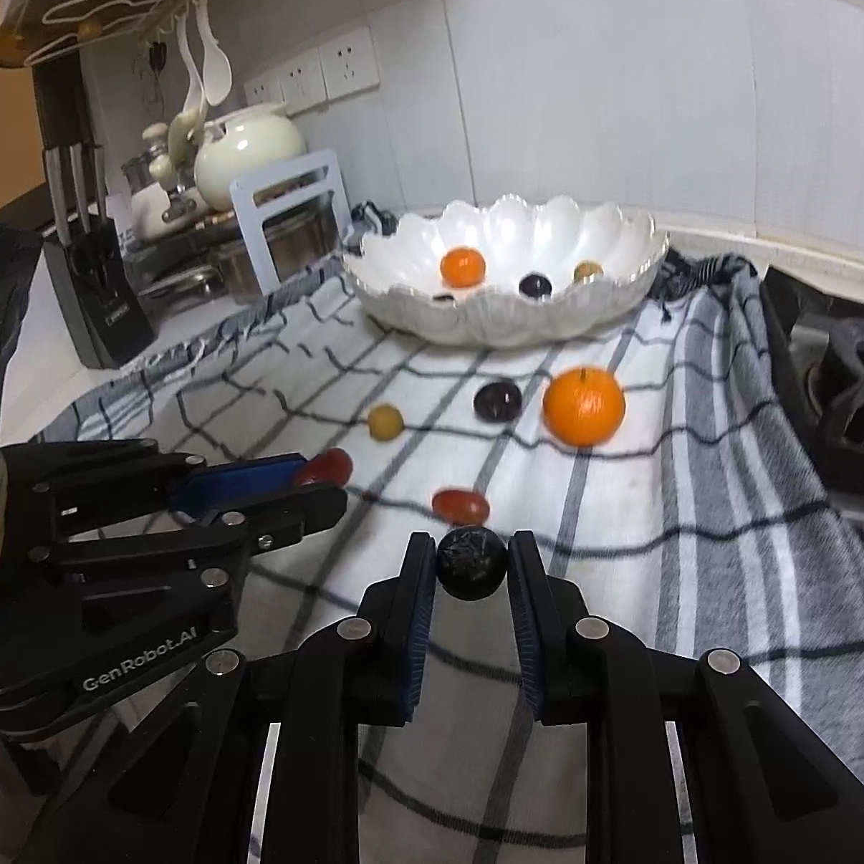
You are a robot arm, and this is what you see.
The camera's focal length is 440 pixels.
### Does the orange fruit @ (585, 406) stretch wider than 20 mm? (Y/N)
Y

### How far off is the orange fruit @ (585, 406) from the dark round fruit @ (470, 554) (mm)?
distance from the dark round fruit @ (470, 554) to the orange fruit @ (585, 406) is roughly 132 mm

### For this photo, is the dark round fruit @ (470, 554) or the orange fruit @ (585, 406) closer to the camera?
Of the dark round fruit @ (470, 554) and the orange fruit @ (585, 406), nearest the camera position is the dark round fruit.

